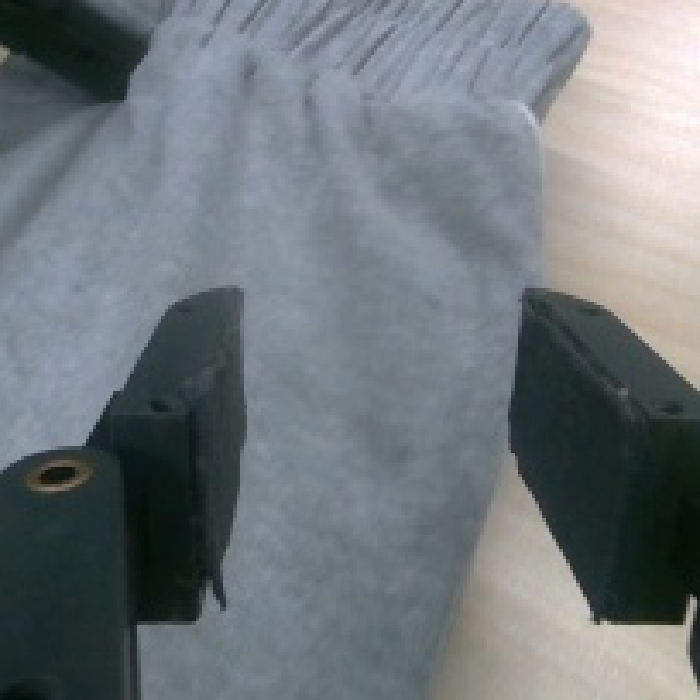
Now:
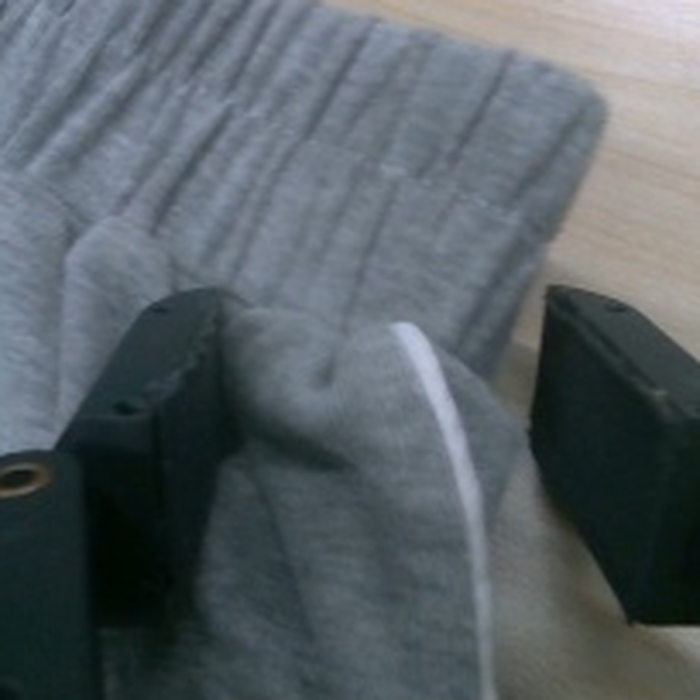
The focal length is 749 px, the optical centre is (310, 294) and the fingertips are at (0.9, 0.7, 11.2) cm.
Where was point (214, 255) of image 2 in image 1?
[382, 84]
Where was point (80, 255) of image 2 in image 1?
[315, 90]
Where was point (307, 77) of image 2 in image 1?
[438, 7]
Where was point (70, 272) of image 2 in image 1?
[311, 98]
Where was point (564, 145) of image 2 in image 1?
[574, 39]
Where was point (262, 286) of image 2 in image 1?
[410, 91]
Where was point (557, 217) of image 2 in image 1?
[567, 72]
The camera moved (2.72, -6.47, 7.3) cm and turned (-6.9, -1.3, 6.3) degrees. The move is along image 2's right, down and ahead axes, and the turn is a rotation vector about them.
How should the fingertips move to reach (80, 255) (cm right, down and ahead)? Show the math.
In image 1: (315, 90)
Lens distortion: small
Corrected for the turn = (315, 90) rotated by (6.9, 1.3, -6.3) degrees = (304, -11)
Parallax in y = -11 - 255 = -266 px
Pixels from centre = -11 - 294 = -305 px
Depth = (focal length · move down - pixels from centre · move ahead) / parallax = (749 · (-6.47) - (-305) · 7.3) / (-266) = (-4846.03 - (-2226.5)) / (-266) = -2619.53 / (-266) = 9.8 cm
Right of the camera = (x - centre x) · depth / focal length = (80 - 310) · 9.8 / 749 = -3.0 cm
Down from the camera = (y - centre y) · depth / focal length = (255 - 294) · 9.8 / 749 = -0.5 cm
From the fingertips = (right, down, depth) - fingertips = (-3.0, -0.5, 9.8) - (0.9, 0.7, 11.2) = (-3.9, -1.2, -1.4) cm
Would closing now pinch that exact spot? maybe
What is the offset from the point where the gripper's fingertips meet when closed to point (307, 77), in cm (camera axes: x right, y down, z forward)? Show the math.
In image 1: (438, 7)
Lens distortion: small
Corrected for the turn = (438, 7) rotated by (6.9, 1.3, -6.3) degrees = (424, -118)
Parallax in y = -118 - 77 = -195 px
Pixels from centre = -118 - 294 = -412 px
Depth = (focal length · move down - pixels from centre · move ahead) / parallax = (749 · (-6.47) - (-412) · 7.3) / (-195) = (-4846.03 - (-3007.6)) / (-195) = -1838.43 / (-195) = 9.4 cm
Right of the camera = (x - centre x) · depth / focal length = (307 - 310) · 9.4 / 749 = 0.0 cm
Down from the camera = (y - centre y) · depth / focal length = (77 - 294) · 9.4 / 749 = -2.7 cm
From the fingertips = (right, down, depth) - fingertips = (0.0, -2.7, 9.4) - (0.9, 0.7, 11.2) = (-0.9, -3.4, -1.8) cm
Would closing now pinch that exact spot? no
